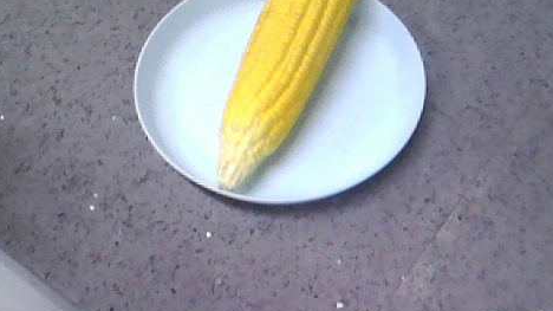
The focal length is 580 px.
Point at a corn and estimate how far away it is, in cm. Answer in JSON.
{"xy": [307, 7], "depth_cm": 35.1}
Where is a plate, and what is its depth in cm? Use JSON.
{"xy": [363, 111], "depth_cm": 38.3}
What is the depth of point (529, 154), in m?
0.373
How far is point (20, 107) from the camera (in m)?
0.384
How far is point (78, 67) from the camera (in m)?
0.399
